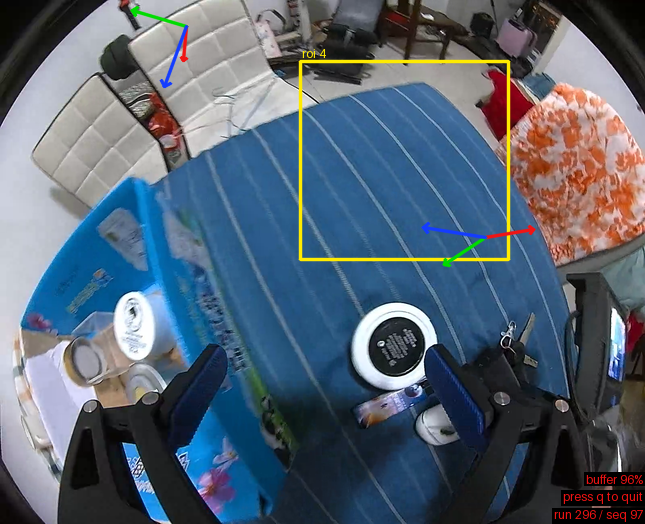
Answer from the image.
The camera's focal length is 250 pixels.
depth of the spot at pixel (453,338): 20.6 centimetres
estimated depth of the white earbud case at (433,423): 17.5 centimetres
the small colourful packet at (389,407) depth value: 19.2 centimetres
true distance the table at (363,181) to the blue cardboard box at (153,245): 20.1 centimetres
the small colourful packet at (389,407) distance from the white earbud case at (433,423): 4.5 centimetres
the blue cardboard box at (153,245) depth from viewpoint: 12.3 centimetres
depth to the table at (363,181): 24.0 centimetres
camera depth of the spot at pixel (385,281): 22.0 centimetres
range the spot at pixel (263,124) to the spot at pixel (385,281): 23.8 centimetres
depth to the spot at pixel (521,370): 17.7 centimetres
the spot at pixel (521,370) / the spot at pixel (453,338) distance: 9.1 centimetres
